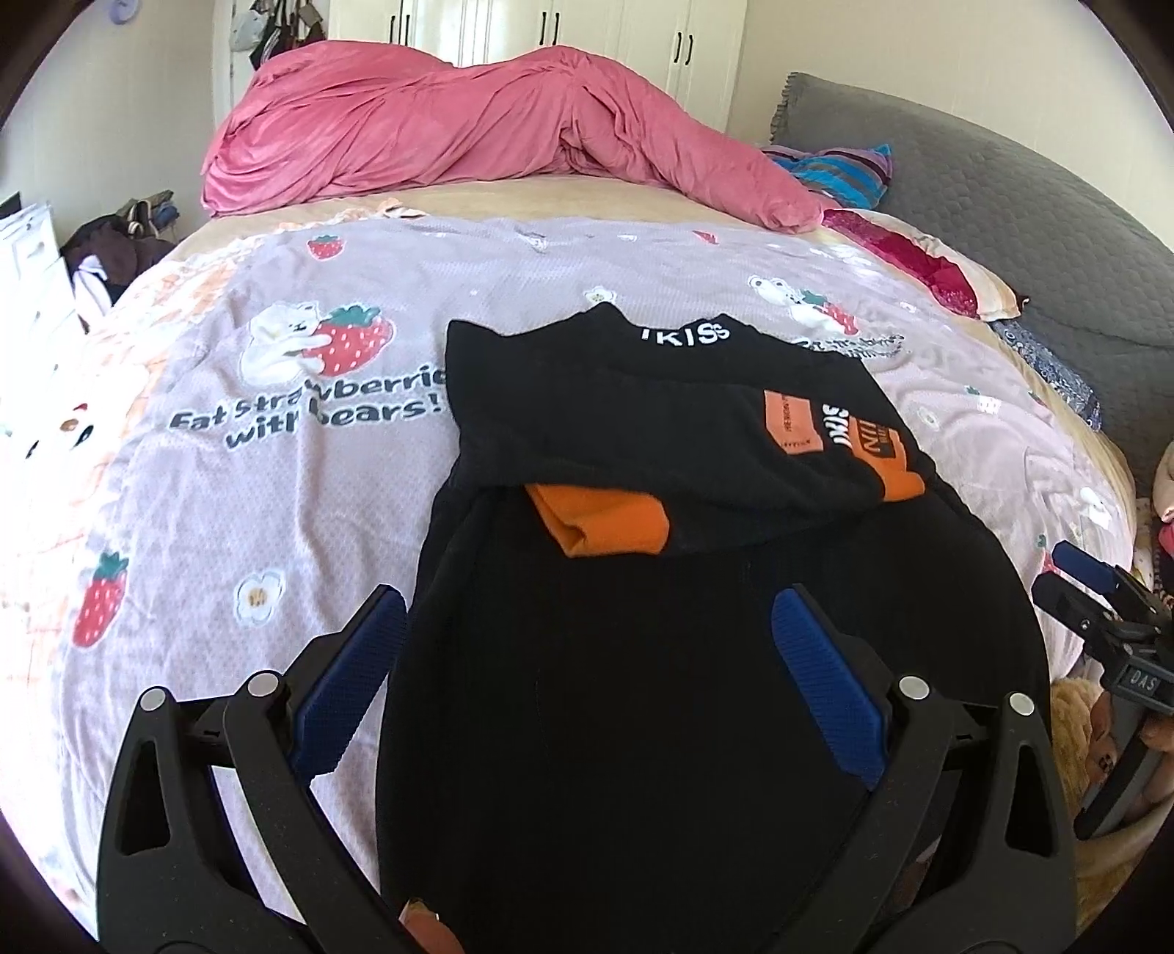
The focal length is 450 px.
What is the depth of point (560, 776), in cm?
14.2
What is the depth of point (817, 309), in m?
0.508
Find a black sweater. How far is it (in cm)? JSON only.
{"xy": [660, 660], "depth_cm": 18.4}
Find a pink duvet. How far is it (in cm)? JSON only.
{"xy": [478, 139], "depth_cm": 85.7}
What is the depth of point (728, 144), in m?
0.957
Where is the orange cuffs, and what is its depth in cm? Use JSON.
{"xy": [599, 517], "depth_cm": 22.5}
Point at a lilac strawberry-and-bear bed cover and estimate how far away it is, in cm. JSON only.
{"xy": [257, 456], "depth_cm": 24.5}
